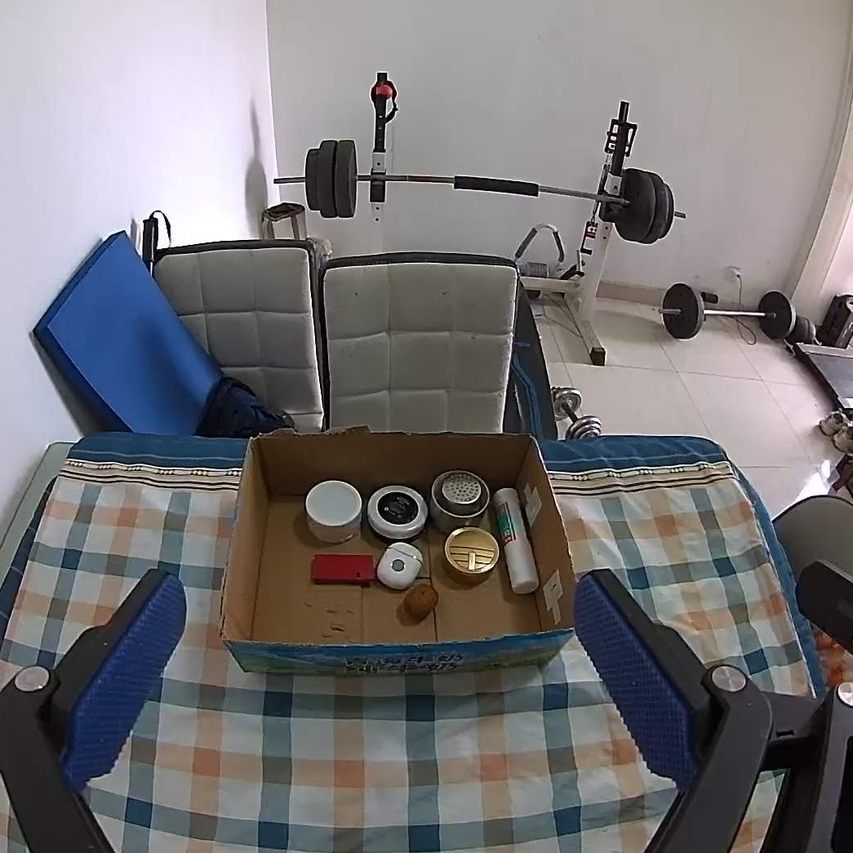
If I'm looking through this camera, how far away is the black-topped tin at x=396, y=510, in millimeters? approx. 599 millimeters
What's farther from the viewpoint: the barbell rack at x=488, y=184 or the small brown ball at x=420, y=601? the barbell rack
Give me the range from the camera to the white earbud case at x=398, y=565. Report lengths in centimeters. approx. 55.6 centimeters
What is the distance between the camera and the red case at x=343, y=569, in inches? approx. 22.0 inches
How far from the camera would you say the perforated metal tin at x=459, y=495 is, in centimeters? approx. 57.5 centimeters
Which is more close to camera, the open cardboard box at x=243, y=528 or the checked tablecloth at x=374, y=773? the checked tablecloth
